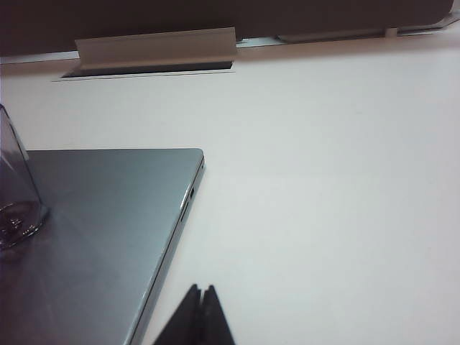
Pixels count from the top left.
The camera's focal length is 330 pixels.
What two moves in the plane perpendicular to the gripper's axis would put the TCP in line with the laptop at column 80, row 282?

0.102 m to the left, 0.107 m down

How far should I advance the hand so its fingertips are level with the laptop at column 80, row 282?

Approx. 0.093 m

